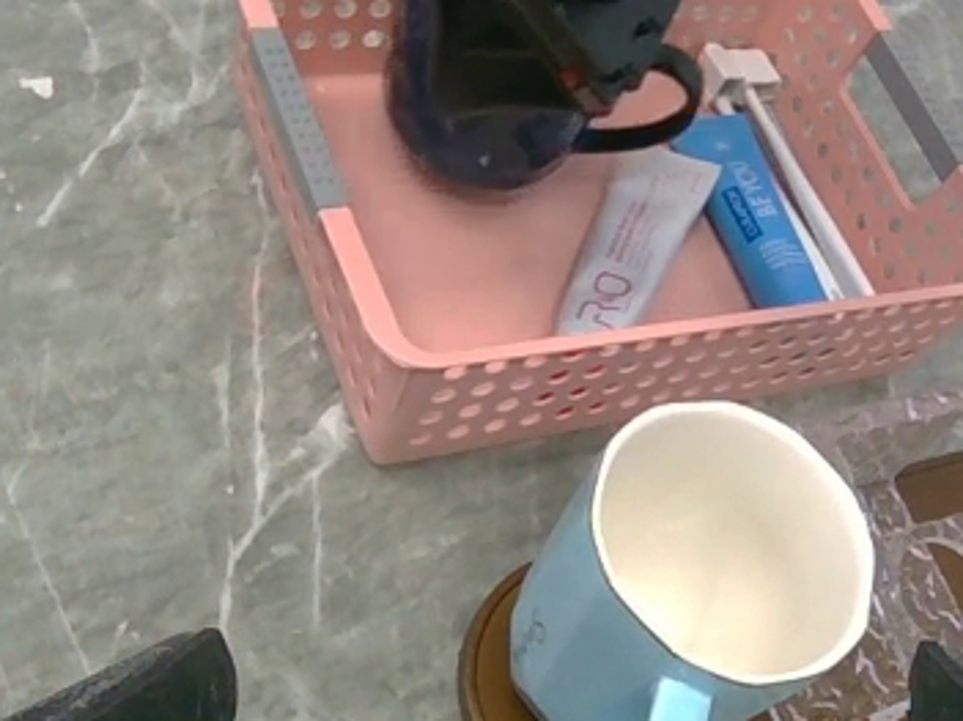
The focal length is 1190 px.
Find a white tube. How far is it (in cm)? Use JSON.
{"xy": [662, 187], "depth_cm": 53.5}
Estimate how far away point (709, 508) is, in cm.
35.0
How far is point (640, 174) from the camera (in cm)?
53.9
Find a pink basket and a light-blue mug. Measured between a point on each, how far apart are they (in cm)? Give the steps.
Pink basket: at (434, 270), depth ~ 49.0 cm
Light-blue mug: at (700, 574), depth ~ 36.2 cm
Difference across the image ~ 15.7 cm
Depth difference = 49.0 - 36.2 = 12.8 cm
Distance = sqrt(difference across the image**2 + depth difference**2) = sqrt(15.7**2 + 12.8**2) = 20.3 cm
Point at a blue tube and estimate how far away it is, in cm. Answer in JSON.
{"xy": [717, 141], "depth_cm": 57.1}
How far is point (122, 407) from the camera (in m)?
0.417
